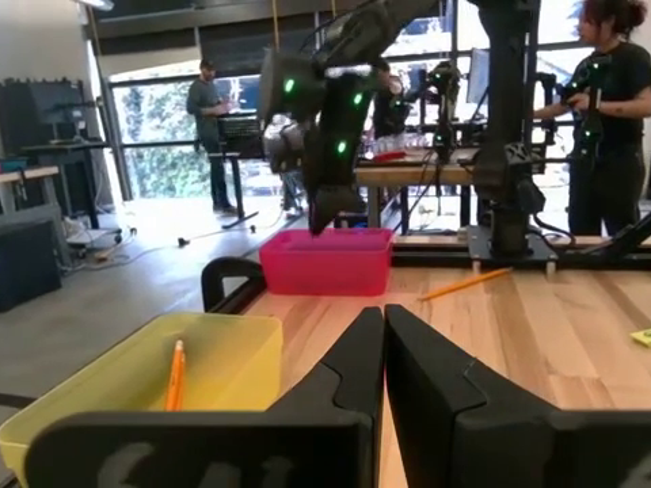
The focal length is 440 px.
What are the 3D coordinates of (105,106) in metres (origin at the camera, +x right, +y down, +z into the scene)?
(-2.221, -1.389, 4.494)

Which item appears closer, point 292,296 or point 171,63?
point 292,296

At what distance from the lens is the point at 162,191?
188.49 inches

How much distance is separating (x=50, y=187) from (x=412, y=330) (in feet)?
12.839

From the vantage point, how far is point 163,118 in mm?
4560

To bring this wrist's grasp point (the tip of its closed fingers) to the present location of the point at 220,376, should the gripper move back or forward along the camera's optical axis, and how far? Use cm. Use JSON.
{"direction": "forward", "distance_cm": 30.1}

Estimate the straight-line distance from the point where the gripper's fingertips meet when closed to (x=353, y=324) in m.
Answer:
0.018

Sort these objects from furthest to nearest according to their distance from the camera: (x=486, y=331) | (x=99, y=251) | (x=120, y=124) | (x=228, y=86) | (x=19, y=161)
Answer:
(x=120, y=124), (x=228, y=86), (x=99, y=251), (x=19, y=161), (x=486, y=331)

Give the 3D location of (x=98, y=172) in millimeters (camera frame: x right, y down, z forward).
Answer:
(-2279, -714, 4474)

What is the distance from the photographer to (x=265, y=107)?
0.496 metres

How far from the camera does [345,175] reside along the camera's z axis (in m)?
0.540

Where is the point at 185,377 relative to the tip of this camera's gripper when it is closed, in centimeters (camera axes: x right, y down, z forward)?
(-14.4, 10.5, 30.3)

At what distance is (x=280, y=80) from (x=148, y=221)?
14.872 ft

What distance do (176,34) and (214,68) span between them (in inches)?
19.95

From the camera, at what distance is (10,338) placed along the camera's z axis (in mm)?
2439

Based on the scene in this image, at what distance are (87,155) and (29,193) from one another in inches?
27.12

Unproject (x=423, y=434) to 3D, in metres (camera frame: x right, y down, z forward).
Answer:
(0.016, 0.031, 0.071)

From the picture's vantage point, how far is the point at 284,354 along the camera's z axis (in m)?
0.471

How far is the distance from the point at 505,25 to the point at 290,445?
0.676 metres

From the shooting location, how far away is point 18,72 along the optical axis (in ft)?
12.920

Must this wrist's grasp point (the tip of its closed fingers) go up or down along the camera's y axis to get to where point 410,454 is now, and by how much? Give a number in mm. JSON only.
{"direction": "down", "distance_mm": 18}

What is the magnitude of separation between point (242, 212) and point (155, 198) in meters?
1.204

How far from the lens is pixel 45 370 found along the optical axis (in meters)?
2.076

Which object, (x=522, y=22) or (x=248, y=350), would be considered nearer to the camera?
(x=248, y=350)

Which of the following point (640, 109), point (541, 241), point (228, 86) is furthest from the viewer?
point (228, 86)

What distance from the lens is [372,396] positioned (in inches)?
2.42

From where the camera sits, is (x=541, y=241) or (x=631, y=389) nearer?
(x=631, y=389)
